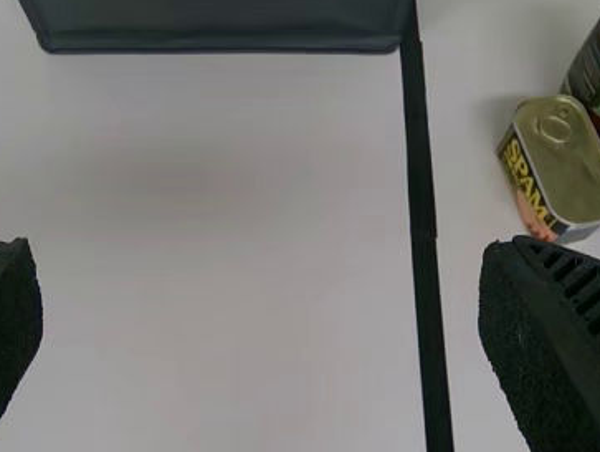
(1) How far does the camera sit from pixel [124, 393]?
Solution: Roughly 41.6 centimeters
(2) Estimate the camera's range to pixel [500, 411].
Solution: Roughly 42.1 centimeters
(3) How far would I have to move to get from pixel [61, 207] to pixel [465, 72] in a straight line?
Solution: Roughly 33.4 centimeters
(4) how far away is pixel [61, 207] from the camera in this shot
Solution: Roughly 46.8 centimeters
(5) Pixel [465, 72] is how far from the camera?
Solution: Roughly 53.2 centimeters
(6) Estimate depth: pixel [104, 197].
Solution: Roughly 47.3 centimeters
